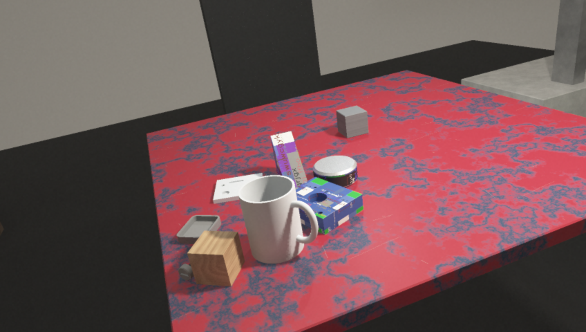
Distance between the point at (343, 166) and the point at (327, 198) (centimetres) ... 11.4cm
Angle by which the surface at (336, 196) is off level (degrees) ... 0°
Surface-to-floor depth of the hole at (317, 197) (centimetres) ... 1.6cm
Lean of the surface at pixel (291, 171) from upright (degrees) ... 49°
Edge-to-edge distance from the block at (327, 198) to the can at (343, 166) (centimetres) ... 1.0cm
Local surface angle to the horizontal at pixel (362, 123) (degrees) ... 90°
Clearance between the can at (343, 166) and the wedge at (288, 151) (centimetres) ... 1.4cm
